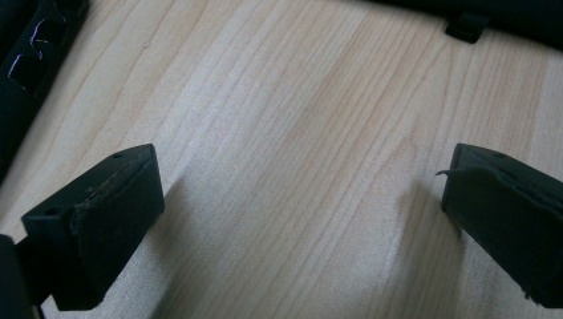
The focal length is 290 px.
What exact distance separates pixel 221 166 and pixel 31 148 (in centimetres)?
7.1

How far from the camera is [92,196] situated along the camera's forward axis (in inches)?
2.31

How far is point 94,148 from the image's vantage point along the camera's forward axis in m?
0.10

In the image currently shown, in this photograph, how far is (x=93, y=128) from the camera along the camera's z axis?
10.8 cm

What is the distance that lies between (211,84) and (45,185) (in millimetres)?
69

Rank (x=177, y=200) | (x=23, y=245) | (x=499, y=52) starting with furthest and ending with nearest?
(x=499, y=52), (x=177, y=200), (x=23, y=245)

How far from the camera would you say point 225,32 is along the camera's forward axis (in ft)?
0.42

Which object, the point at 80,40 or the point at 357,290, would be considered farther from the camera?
the point at 80,40

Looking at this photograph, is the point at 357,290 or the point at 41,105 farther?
the point at 41,105

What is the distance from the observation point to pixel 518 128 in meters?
0.11

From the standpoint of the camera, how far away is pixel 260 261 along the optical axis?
0.307 ft

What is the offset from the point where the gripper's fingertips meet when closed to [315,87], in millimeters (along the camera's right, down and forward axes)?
(4, -31, 5)

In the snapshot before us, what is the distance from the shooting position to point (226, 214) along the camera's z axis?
0.323ft

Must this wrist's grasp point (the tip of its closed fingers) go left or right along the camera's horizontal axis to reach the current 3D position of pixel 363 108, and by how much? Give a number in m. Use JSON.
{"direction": "right", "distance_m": 0.022}

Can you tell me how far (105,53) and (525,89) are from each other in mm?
175

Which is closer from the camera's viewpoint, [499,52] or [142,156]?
[142,156]

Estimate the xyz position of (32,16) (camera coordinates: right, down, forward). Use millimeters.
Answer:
(-103, -59, 119)

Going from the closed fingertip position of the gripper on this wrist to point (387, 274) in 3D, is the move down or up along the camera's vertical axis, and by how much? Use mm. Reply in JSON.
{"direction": "down", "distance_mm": 35}

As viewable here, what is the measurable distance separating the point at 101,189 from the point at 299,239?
2.36 inches

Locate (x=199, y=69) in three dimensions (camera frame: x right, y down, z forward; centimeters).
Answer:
(-3.4, -3.7, 11.9)

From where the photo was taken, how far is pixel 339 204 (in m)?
0.10

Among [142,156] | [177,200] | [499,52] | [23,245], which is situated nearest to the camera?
[23,245]

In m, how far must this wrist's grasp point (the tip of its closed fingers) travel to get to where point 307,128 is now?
0.01

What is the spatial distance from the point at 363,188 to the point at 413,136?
0.096ft

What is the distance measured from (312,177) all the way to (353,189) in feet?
0.05

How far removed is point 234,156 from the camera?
10.6 cm

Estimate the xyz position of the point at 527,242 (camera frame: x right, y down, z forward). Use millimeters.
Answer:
(53, 18, 62)
